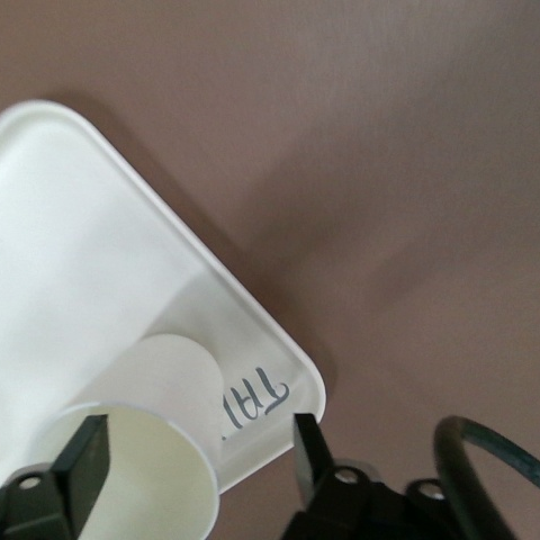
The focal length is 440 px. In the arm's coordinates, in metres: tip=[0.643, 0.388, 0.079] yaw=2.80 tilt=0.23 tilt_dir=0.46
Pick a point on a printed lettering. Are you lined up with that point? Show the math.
Printed lettering: pixel (255, 401)
Going straight down, the gripper lands at: (199, 430)
Error right in the image ~ 0.015 m
Error up in the image ~ -0.032 m, ignoring height (the point only appears above the landing spot because of the viewpoint)
Image right, in the arm's axes = (cos(yaw), sin(yaw)) = (cos(2.80), sin(2.80)) = (-0.942, 0.335)
Image up, in the arm's axes = (-sin(yaw), cos(yaw)) = (-0.335, -0.942)
Move = error right * image right + error up * image up = 0.015 * (-0.942, 0.335) + (-0.032) * (-0.335, -0.942) = (-0.003, 0.035) m
Goal = tip + move = (0.643, 0.388) + (-0.003, 0.035) = (0.640, 0.423) m
Length of the move = sqrt((-0.003)**2 + 0.035**2) = 0.035 m
Lined up (within 0.02 m)? 0.035 >= 0.02, so no
